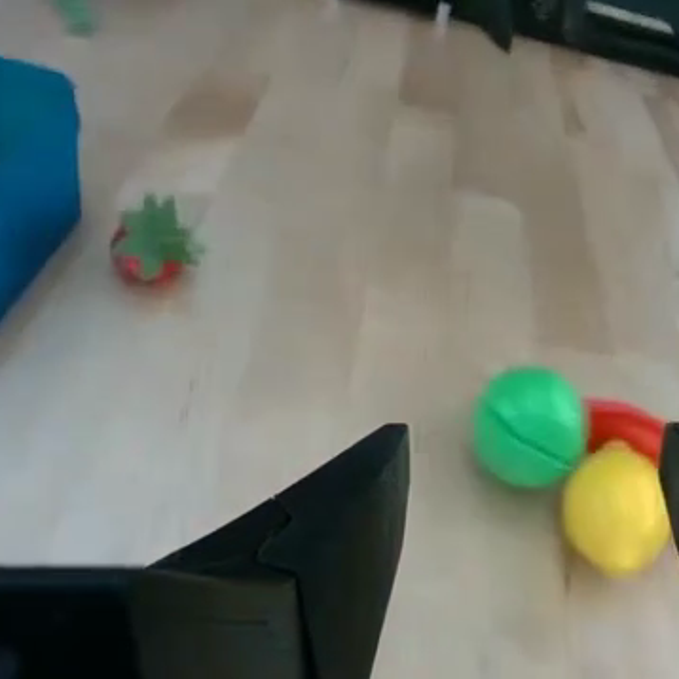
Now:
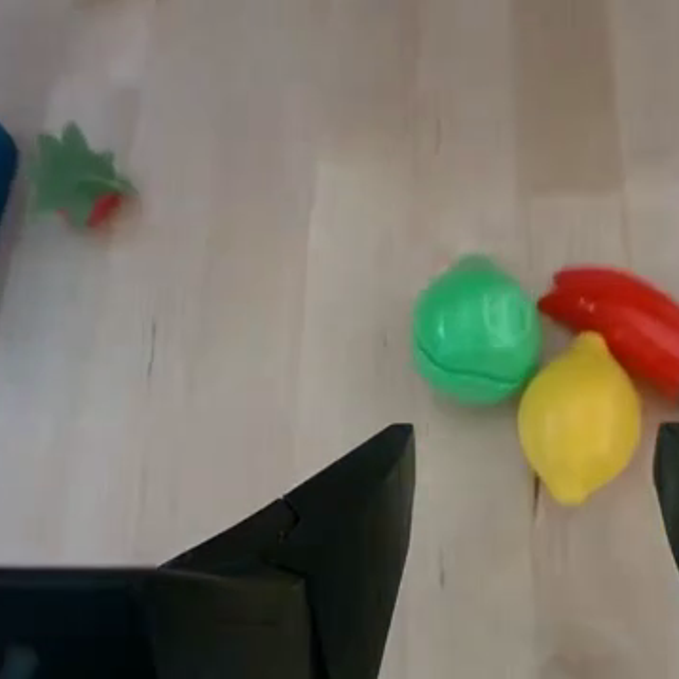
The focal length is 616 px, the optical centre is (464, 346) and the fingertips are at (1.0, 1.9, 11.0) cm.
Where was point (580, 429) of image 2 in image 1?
[626, 507]
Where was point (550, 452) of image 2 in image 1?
[598, 523]
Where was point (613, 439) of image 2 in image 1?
[655, 518]
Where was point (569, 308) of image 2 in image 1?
[598, 424]
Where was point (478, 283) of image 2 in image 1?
[542, 380]
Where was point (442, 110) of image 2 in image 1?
[472, 273]
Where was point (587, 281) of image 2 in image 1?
[605, 409]
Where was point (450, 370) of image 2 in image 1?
[519, 439]
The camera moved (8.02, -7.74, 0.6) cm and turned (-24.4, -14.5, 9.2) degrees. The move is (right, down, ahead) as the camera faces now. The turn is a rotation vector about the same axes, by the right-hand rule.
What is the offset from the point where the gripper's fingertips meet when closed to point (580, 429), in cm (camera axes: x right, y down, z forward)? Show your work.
In image 1: (626, 507)
Lens distortion: small
With the camera's turn undone = (626, 507) rotated by (24.4, 14.5, -9.2) degrees = (812, 198)
Disparity in x = 812 - 580 = 232 px
Pixels from centre = 812 - 464 = 348 px
Depth = (focal length * move right - pixels from centre * move ahead) / disparity = (616 * 8.02 - 348 * 0.6) / 232 = (4940.32 - 208.8) / 232 = 4731.52 / 232 = 20.4 cm
Right of the camera = (x - centre x) * depth / focal length = (580 - 464) * 20.4 / 616 = 3.8 cm
Down from the camera = (y - centre y) * depth / focal length = (429 - 346) * 20.4 / 616 = 2.7 cm
Offset = (right, down, depth) - fingertips = (3.8, 2.7, 20.4) - (1.0, 1.9, 11.0) = (2.8, 0.8, 9.4) cm
If I closed now, would that point be between the fingertips? no
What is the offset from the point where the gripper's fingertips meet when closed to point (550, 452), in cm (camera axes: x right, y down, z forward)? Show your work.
In image 1: (598, 523)
Lens distortion: small
With the camera's turn undone = (598, 523) rotated by (24.4, 14.5, -9.2) degrees = (779, 220)
Disparity in y = 220 - 452 = -232 px
Pixels from centre = 220 - 346 = -126 px
Depth = (focal length * move down - pixels from centre * move ahead) / disparity = (616 * (-7.74) - (-126) * 0.6) / (-232) = (-4767.84 - (-75.6)) / (-232) = -4692.24 / (-232) = 20.2 cm
Right of the camera = (x - centre x) * depth / focal length = (550 - 464) * 20.2 / 616 = 2.8 cm
Down from the camera = (y - centre y) * depth / focal length = (452 - 346) * 20.2 / 616 = 3.5 cm
Offset = (right, down, depth) - fingertips = (2.8, 3.5, 20.2) - (1.0, 1.9, 11.0) = (1.8, 1.6, 9.2) cm
If I closed now, would that point be between the fingertips? no
